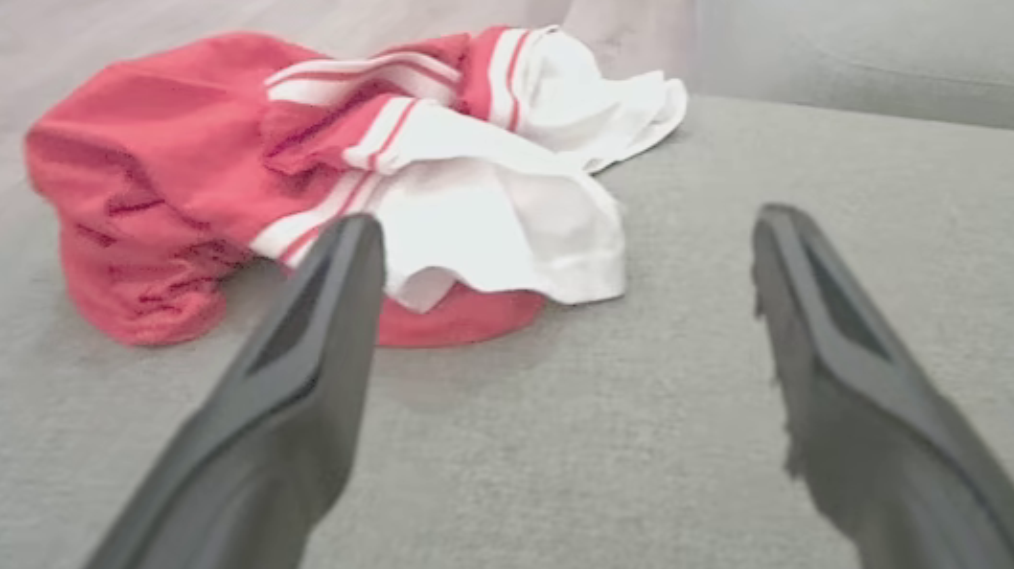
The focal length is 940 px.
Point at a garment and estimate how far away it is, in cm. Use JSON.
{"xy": [227, 140], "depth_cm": 34.2}
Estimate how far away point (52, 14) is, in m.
1.656
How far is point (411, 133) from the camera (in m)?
0.347
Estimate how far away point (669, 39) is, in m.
1.814
